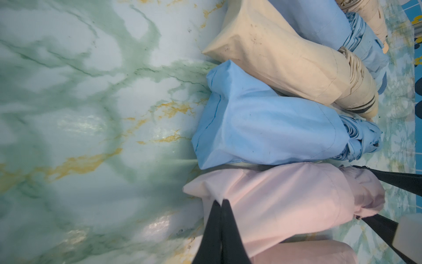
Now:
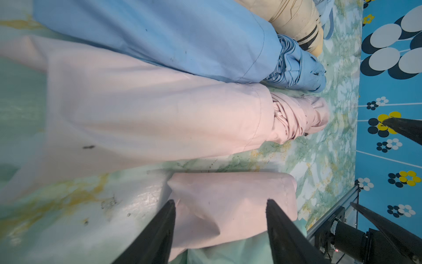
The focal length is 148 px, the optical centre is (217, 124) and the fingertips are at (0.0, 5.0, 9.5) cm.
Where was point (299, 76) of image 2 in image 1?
[361, 153]
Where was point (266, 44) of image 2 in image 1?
[336, 139]
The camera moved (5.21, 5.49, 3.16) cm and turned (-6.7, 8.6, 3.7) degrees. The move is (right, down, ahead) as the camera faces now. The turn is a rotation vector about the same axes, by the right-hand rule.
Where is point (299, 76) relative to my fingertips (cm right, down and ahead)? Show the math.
Same point in image 1: (361, 153)
Lens distortion: small, but non-square pixels can throw off triangulation
Depth ≈ 19.4 cm
Right of the camera ≈ 10.8 cm
Down from the camera ≈ -5.8 cm
Offset = (right, down, depth) - fingertips = (10.8, -5.8, 19.4) - (0.0, 5.0, 9.5) = (10.8, -10.8, 9.9) cm
Would the fingertips close on that exact spot? no
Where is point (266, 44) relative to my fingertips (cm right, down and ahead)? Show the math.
Same point in image 1: (336, 139)
Lens distortion: small, but non-square pixels can throw off triangulation
Depth ≈ 13.2 cm
Right of the camera ≈ 4.3 cm
Down from the camera ≈ -6.7 cm
Offset = (right, down, depth) - fingertips = (4.3, -6.7, 13.2) - (0.0, 5.0, 9.5) = (4.3, -11.7, 3.7) cm
Would the fingertips close on that exact spot? no
